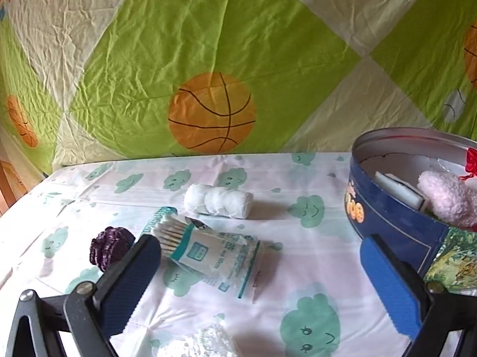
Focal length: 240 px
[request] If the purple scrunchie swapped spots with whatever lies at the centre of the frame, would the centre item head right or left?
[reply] left
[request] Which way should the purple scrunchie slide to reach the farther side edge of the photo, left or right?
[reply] right
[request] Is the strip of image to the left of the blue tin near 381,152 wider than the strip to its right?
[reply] yes
